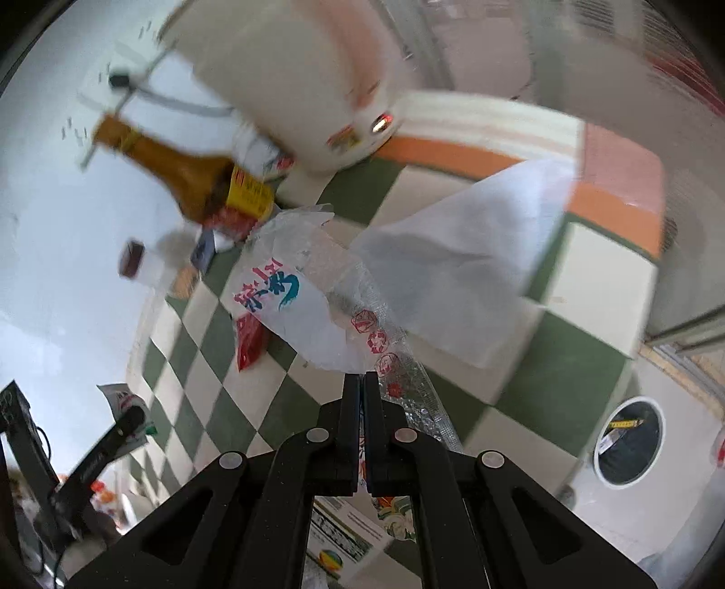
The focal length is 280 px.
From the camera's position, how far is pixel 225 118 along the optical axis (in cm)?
38.2

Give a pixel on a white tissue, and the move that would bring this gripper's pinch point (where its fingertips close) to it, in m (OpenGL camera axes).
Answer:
[462, 258], offset (0.079, 0.074, -0.079)

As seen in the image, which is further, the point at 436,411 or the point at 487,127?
the point at 487,127

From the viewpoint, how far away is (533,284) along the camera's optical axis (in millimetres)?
174

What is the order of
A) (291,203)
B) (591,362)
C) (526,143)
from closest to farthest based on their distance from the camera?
(591,362) < (526,143) < (291,203)

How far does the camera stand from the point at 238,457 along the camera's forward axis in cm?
6.6

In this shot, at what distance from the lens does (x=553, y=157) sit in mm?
177

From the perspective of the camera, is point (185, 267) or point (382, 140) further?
point (185, 267)

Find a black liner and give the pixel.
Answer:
[630,442]

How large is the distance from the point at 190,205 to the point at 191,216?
15 mm

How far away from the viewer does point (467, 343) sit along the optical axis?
19.2 centimetres

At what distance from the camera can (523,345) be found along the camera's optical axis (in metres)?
0.170

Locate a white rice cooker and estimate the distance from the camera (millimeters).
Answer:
(299, 82), 184 millimeters

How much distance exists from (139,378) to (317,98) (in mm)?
600

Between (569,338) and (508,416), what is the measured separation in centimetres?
6.8

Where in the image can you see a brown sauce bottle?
(181,172)

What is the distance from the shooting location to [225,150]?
0.417 metres

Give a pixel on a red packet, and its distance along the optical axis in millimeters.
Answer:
[249,340], 270 millimeters

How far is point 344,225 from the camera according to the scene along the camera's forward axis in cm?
27.5

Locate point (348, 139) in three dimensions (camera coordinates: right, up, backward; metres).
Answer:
(-0.013, 0.173, -0.255)

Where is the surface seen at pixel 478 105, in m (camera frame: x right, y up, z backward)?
(0.130, 0.222, -0.231)

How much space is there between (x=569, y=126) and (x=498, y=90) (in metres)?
0.234
